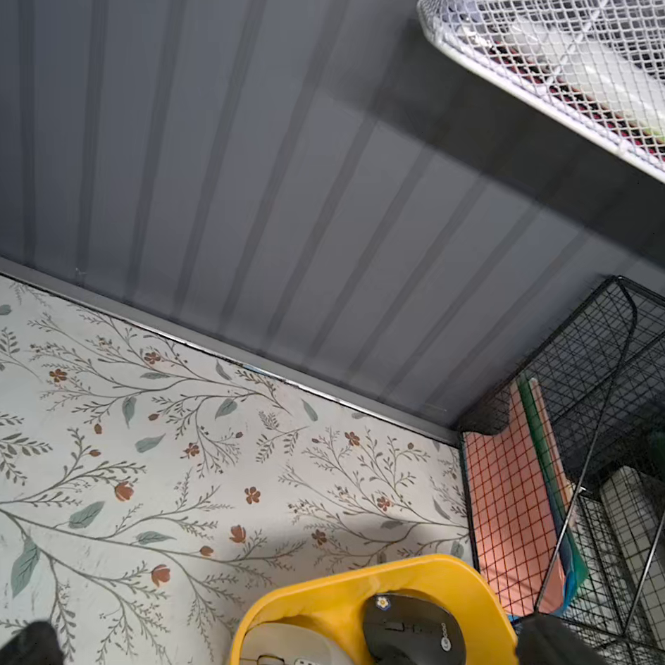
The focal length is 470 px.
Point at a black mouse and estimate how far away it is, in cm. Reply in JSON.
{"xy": [406, 625], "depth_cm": 39.9}
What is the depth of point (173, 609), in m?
0.367
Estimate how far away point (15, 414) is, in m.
0.413
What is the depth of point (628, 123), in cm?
27.2
